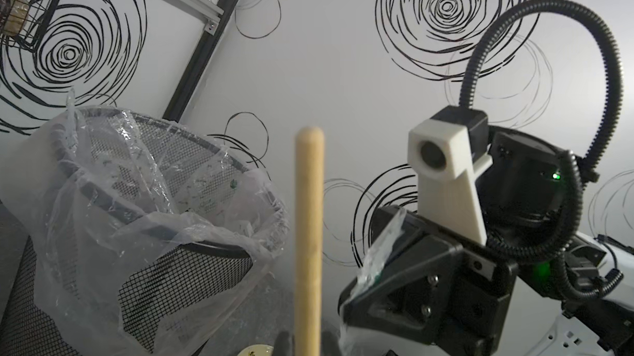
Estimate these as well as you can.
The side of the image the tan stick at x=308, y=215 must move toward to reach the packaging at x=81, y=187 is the left.
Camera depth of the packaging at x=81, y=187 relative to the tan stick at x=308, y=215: farther.
